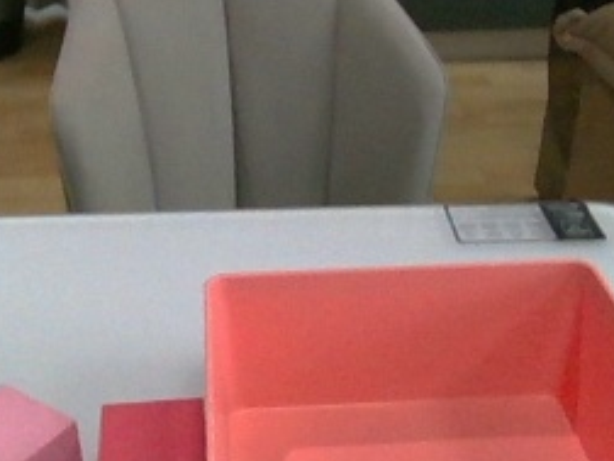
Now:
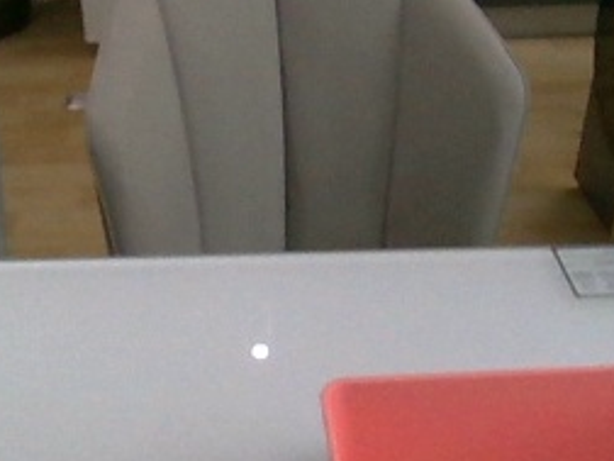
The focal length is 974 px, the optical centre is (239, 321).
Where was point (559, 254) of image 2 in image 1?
[449, 210]
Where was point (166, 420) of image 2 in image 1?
[98, 336]
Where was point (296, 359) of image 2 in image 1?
hidden
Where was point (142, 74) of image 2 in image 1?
[101, 67]
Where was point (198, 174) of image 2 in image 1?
[154, 160]
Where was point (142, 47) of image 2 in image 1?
[101, 44]
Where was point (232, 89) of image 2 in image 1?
[184, 83]
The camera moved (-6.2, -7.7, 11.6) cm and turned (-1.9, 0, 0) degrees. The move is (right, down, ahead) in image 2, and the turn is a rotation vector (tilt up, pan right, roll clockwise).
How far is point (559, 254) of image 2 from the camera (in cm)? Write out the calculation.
In image 1: (449, 210)
Lens distortion: small
Without the rotation = (449, 210) rotated by (1.9, 0, 0) degrees = (450, 177)
Shift in x = 450 - 559 = -109 px
Pixels from centre = 450 - 239 = 211 px
Depth = (focal length · move right - pixels from centre · move ahead) / shift = (974 · (-6.2) - 211 · 11.6) / (-109) = (-6038.8 - 2447.6) / (-109) = -8486.4 / (-109) = 77.9 cm
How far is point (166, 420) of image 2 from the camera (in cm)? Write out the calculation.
In image 1: (98, 336)
Lens distortion: small
Without the rotation = (98, 336) rotated by (1.9, 0, 0) degrees = (98, 304)
Shift in y = 304 - 420 = -116 px
Pixels from centre = 304 - 321 = -17 px
Depth = (focal length · move down - pixels from centre · move ahead) / shift = (974 · (-7.7) - (-17) · 11.6) / (-116) = (-7499.8 - (-197.2)) / (-116) = -7302.6 / (-116) = 63.0 cm
